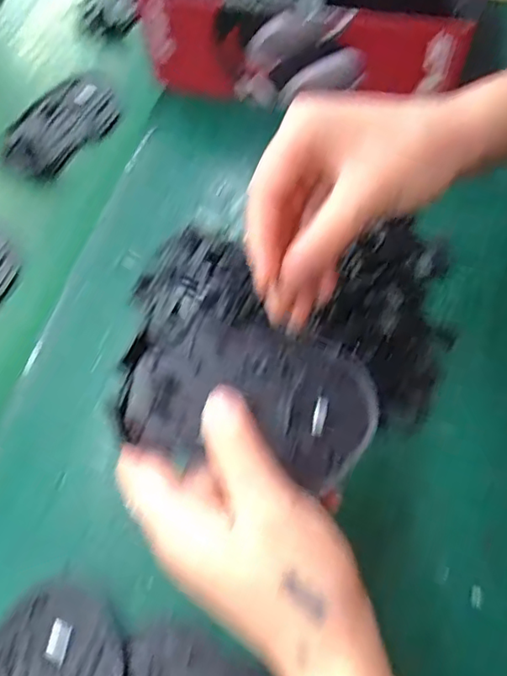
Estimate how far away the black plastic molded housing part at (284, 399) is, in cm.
27.0
